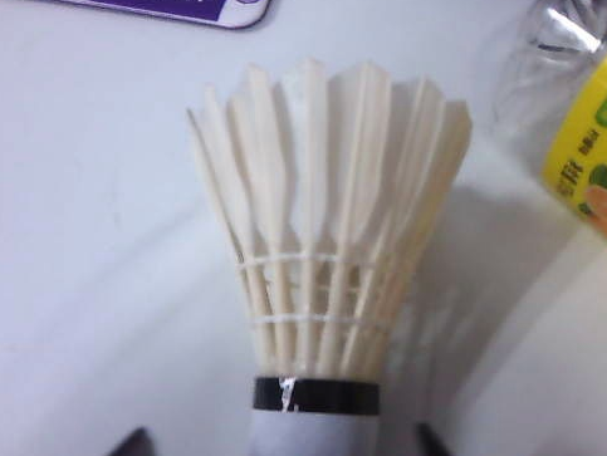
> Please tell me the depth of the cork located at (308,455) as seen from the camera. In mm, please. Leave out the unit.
110
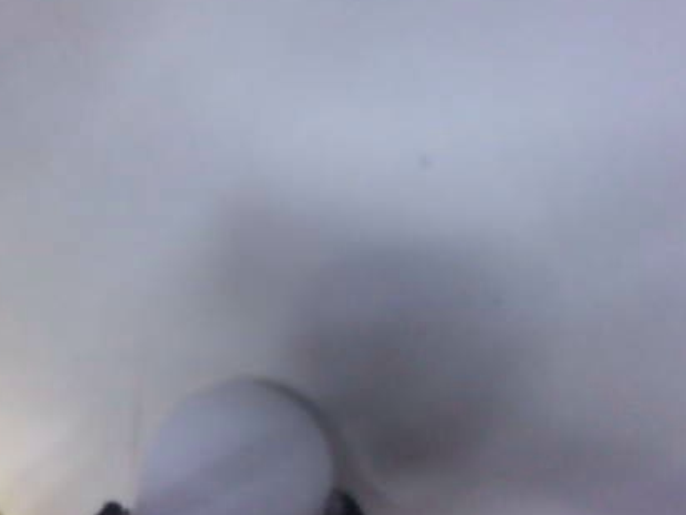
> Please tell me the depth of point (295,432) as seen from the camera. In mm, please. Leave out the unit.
100
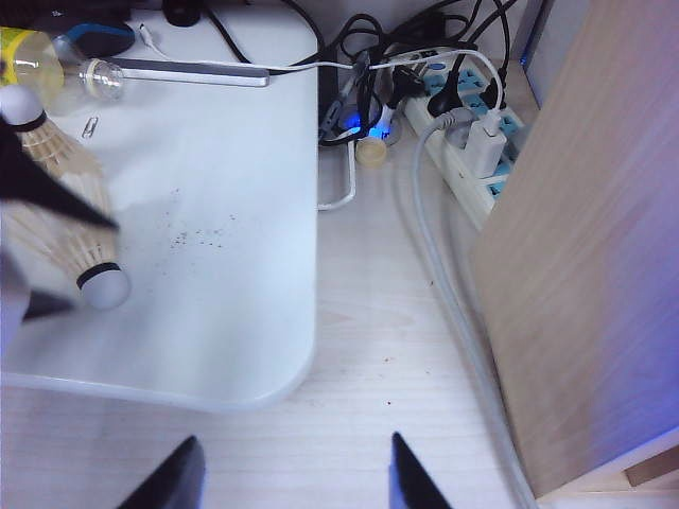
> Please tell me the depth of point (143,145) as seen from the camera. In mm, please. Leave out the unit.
409
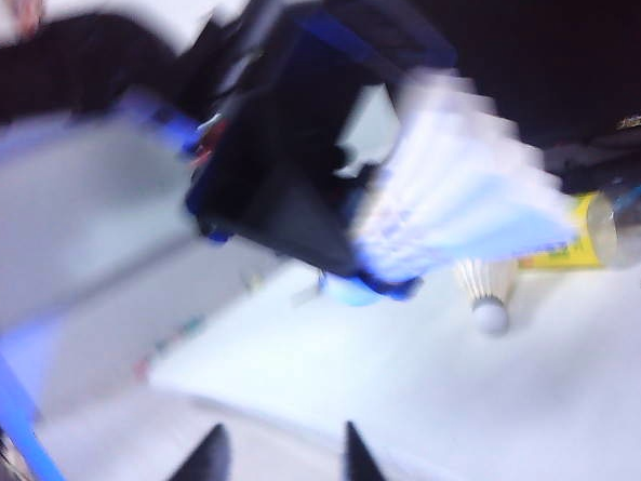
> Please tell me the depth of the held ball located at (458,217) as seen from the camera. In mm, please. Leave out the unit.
143
